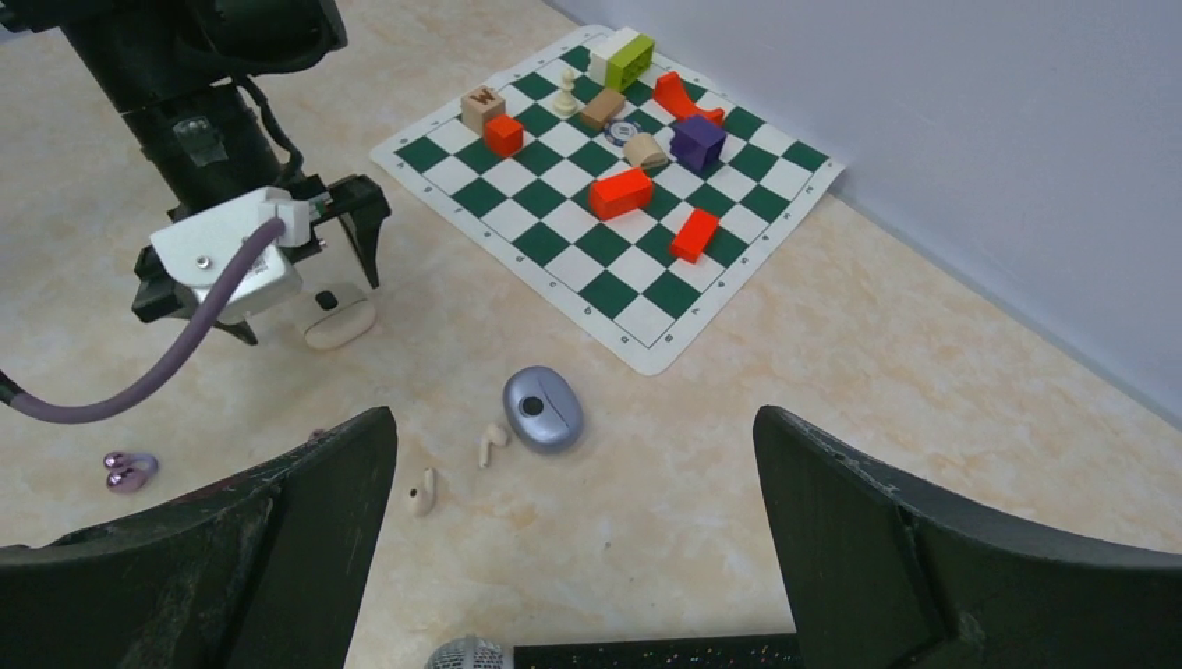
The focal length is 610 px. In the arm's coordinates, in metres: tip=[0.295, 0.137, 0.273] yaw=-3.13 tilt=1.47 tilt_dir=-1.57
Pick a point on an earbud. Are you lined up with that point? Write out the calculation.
Earbud: at (133, 467)
Where the gripper would land, going straight down: (525, 613)
Gap right in the image ≈ -0.248 m
Gap up in the image ≈ 0.076 m
Image right, in the arm's axes = (cos(yaw), sin(yaw)) = (cos(-3.13), sin(-3.13)) = (-1.000, -0.012)
Image up, in the arm's axes = (-sin(yaw), cos(yaw)) = (0.012, -1.000)
Move = gap right · image right + gap up · image up = -0.248 · (-1.000, -0.012) + 0.076 · (0.012, -1.000) = (0.249, -0.073) m
Target = tip + move = (0.295, 0.137) + (0.249, -0.073) = (0.544, 0.064) m
Length of the move = √(0.249² + (-0.073)²) = 0.259 m
Lined up (within 0.02 m)? 0.259 ≥ 0.02, so no
